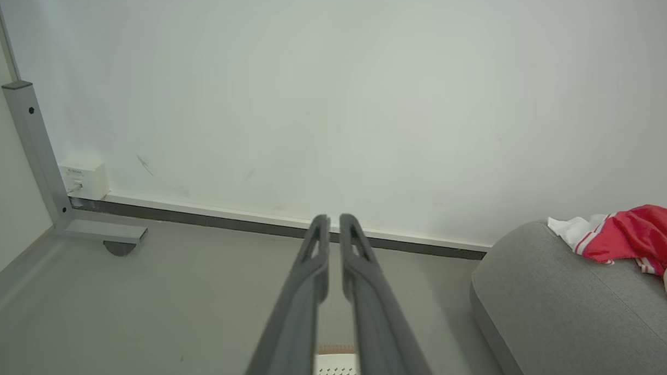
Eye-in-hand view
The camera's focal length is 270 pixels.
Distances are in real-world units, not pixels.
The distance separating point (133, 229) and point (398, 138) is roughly 26.9 inches.
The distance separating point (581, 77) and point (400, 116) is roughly 17.8 inches.
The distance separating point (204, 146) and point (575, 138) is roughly 39.0 inches.
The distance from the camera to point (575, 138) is 28.5 inches.
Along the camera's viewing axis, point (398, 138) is 27.1 inches out.
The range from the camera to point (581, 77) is 25.2 inches.
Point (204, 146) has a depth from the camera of 26.0 inches.
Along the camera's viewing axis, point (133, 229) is 23.8 inches out.
